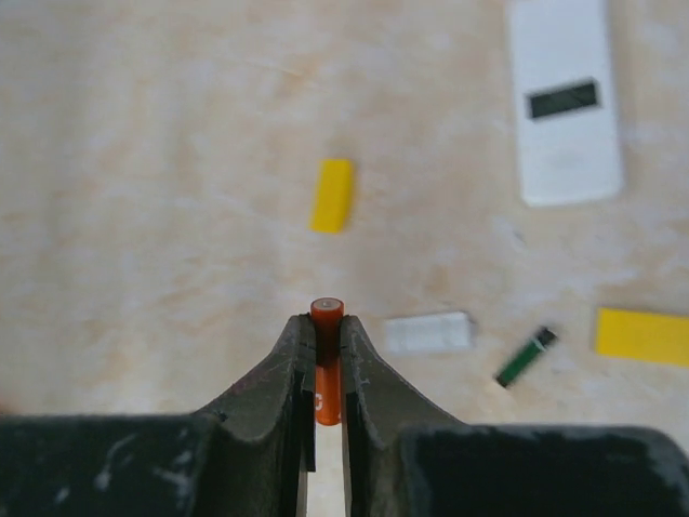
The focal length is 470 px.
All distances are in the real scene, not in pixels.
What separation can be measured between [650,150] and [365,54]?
0.206 meters

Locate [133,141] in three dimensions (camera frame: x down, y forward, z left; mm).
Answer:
(-119, 470, 214)

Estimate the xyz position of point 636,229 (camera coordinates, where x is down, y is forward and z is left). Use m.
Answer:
(-0.016, 0.259, -0.162)

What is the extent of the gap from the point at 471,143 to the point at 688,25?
0.131 m

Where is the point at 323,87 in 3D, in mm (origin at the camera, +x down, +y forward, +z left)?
(-136, 370, 17)

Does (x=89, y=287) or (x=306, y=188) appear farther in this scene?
(x=89, y=287)

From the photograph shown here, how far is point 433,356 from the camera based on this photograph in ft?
0.988

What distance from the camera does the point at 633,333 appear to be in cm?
24.3

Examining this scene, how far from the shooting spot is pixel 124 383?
0.429 meters

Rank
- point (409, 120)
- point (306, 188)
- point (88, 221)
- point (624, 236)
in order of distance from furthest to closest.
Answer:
point (88, 221) > point (306, 188) > point (409, 120) > point (624, 236)

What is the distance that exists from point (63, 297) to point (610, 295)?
0.502 m

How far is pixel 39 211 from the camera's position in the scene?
0.532 meters

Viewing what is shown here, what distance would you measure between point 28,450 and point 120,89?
1.790 feet

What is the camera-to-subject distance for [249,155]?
0.396m

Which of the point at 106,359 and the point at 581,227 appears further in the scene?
the point at 106,359

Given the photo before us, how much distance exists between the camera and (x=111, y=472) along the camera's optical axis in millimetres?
31

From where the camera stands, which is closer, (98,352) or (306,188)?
(306,188)

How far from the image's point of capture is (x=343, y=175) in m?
0.332

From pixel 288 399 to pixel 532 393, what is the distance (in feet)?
0.751

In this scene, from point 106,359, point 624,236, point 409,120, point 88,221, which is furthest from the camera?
point 88,221

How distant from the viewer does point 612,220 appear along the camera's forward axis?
0.867 ft

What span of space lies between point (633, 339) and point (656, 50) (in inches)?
6.49

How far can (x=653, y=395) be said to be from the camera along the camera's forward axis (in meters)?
0.244
